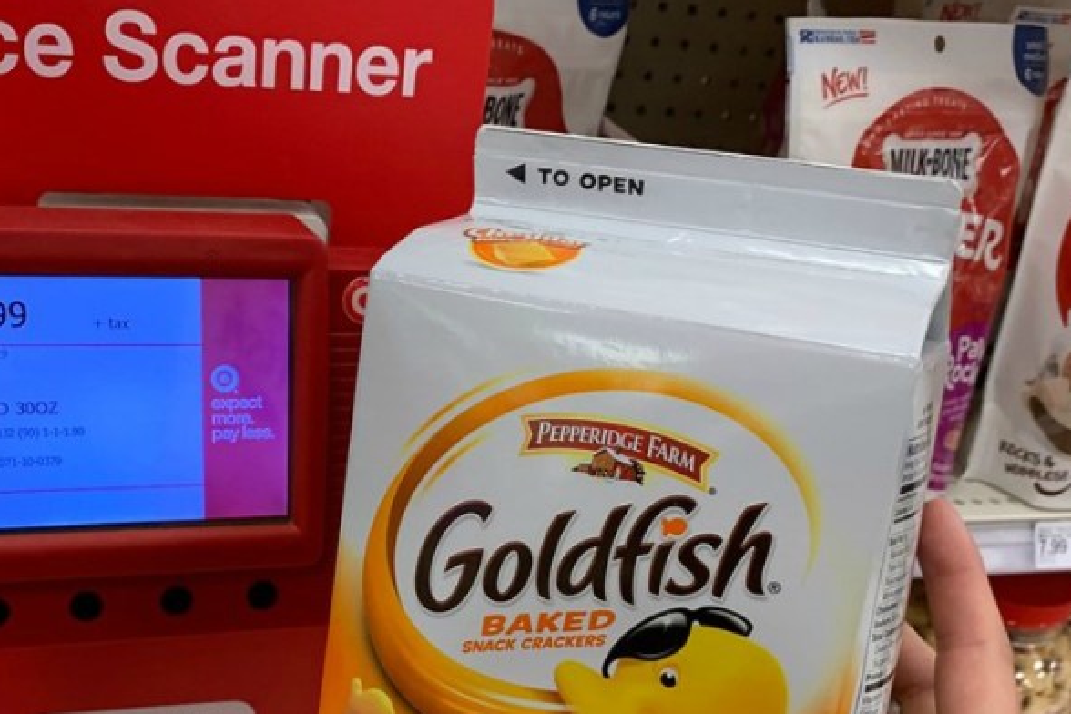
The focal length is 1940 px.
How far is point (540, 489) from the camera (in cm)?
53.2
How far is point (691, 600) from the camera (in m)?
0.53
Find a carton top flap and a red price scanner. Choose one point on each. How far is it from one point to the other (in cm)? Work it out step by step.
Carton top flap: pixel (698, 243), depth ≈ 56.7 cm
Red price scanner: pixel (119, 421), depth ≈ 55.9 cm
Offset in the image plane ≈ 17.6 cm
Depth offset = 56.7 - 55.9 = 0.8 cm
Straight-line distance = sqrt(offset in the image plane^2 + depth offset^2) = sqrt(17.6^2 + 0.8^2) = 17.6 cm
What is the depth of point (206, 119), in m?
0.56
